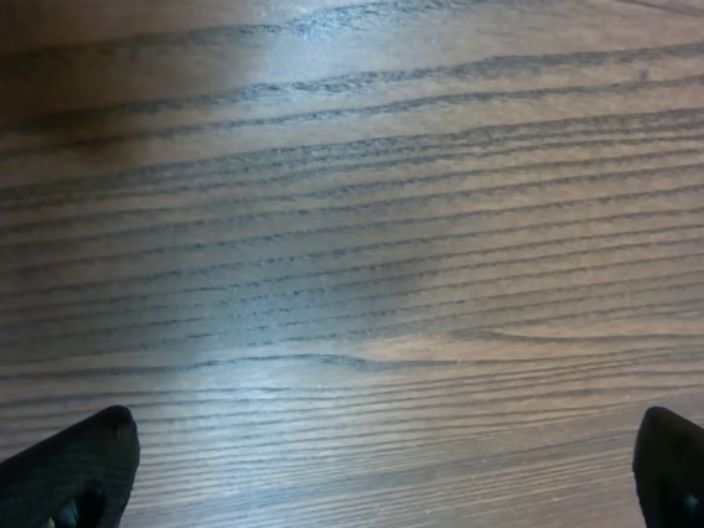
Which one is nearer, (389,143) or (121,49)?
(121,49)

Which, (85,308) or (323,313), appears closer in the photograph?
(85,308)

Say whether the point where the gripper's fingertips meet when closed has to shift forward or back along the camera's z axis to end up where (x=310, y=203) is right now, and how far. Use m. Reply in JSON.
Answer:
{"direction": "forward", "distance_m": 0.055}

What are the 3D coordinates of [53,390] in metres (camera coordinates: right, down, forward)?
(-0.096, 0.041, 0.157)

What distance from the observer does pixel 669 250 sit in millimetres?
198

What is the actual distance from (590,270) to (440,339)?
69 mm

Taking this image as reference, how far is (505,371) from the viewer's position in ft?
0.669

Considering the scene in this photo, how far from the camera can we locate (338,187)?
15.0 centimetres

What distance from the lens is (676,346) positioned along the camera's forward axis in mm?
228

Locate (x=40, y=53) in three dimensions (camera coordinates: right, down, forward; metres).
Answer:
(-0.075, -0.051, 0.118)

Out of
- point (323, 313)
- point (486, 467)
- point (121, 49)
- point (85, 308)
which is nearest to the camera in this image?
point (121, 49)

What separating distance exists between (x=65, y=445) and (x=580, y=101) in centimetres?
16.9

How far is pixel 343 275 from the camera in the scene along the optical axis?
164mm

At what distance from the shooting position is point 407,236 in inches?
6.45

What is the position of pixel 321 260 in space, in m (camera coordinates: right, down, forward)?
(-0.010, -0.001, 0.160)

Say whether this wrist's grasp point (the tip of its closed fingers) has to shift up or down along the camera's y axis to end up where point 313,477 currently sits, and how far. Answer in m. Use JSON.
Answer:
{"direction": "down", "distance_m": 0.057}

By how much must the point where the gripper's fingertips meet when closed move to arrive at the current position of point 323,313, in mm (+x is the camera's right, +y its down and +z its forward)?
(-14, -17, 74)

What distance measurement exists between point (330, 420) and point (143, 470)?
71 millimetres

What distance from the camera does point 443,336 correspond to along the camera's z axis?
187mm

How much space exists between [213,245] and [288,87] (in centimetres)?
5.2

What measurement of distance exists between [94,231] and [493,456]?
0.197m

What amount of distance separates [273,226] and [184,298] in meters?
0.037

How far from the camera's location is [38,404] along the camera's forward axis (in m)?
0.158

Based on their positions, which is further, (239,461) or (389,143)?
(239,461)

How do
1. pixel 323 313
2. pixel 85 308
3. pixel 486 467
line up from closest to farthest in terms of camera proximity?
pixel 85 308 < pixel 323 313 < pixel 486 467

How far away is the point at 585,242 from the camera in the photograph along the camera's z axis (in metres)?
0.184

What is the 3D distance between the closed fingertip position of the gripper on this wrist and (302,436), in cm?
10.5
